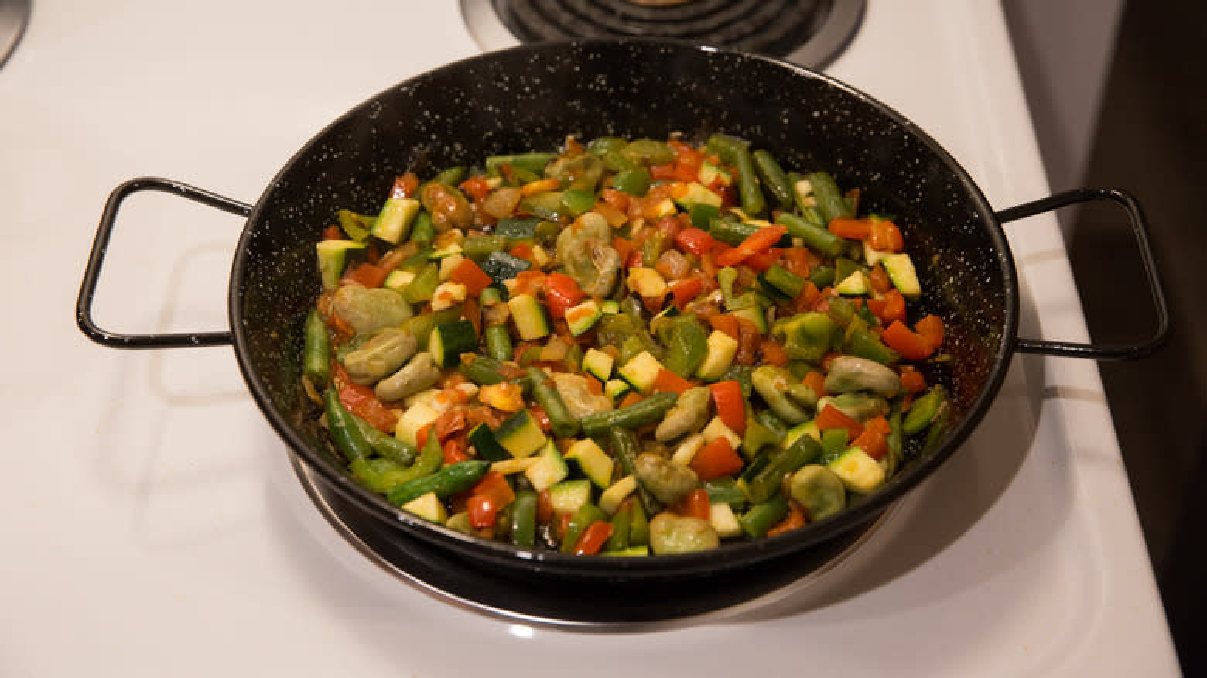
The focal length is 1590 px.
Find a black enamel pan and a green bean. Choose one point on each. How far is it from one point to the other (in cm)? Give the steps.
Black enamel pan: pixel (627, 110), depth: about 70.3 cm
Green bean: pixel (441, 480), depth: about 56.8 cm
Offset in the image plane: about 16.6 cm
Depth offset = 70.3 - 56.8 = 13.5 cm
Total distance = sqrt(offset in the image plane^2 + depth offset^2) = sqrt(16.6^2 + 13.5^2) = 21.4 cm
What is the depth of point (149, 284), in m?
0.671
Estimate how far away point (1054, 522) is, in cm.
57.5
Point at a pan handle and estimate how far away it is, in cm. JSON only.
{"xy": [1144, 259], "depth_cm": 56.9}
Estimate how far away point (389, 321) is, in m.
0.632
